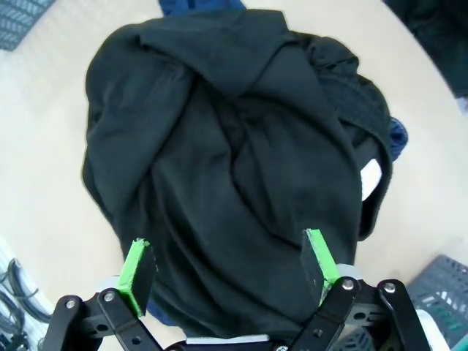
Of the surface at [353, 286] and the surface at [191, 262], the surface at [191, 262] is lower.
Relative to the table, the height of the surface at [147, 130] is 0.10 m.
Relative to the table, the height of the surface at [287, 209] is 0.10 m.
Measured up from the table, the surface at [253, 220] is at 0.10 m.
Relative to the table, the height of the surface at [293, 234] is 0.10 m.
